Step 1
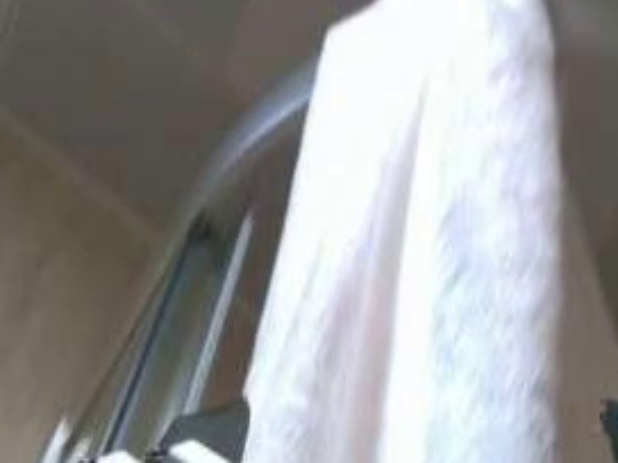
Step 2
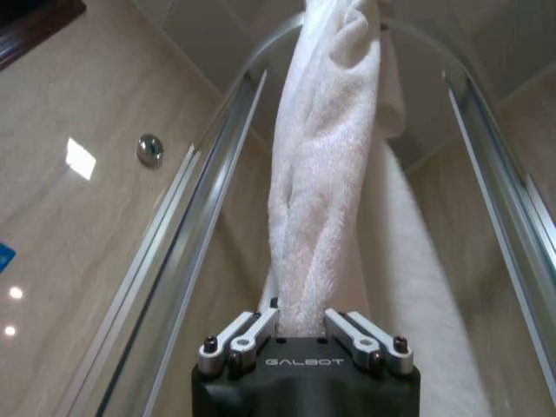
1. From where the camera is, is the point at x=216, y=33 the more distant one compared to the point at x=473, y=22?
Yes
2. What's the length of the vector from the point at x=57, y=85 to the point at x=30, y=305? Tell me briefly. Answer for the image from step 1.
It comes to 10.5 inches.
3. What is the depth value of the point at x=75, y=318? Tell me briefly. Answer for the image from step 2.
It's about 27.3 inches away.
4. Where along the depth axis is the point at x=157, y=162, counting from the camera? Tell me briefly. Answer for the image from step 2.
The depth is 39.4 inches.
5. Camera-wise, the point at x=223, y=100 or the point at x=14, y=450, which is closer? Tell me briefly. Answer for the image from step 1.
Closer: the point at x=14, y=450
